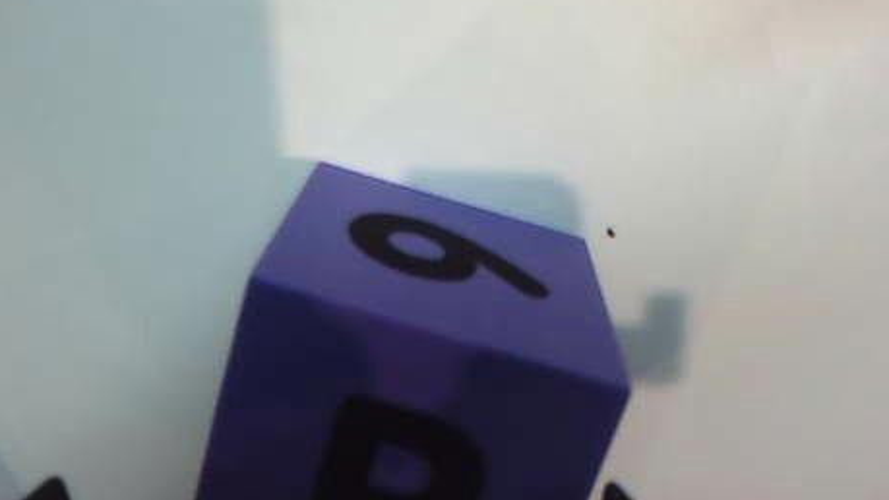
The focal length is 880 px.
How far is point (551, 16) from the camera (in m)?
0.148
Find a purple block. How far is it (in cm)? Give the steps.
Pixel: (423, 398)
Edge pixels: (229, 366), (595, 473)
Apparent span = √((595 − 229)² + (473 − 366)²) = 381 px
Actual span ≈ 5.0 cm
Depth = focal length × actual span / apparent span = 880 × 5.0 / 381 = 11.5 cm
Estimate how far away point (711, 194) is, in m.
0.155
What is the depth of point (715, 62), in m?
0.148
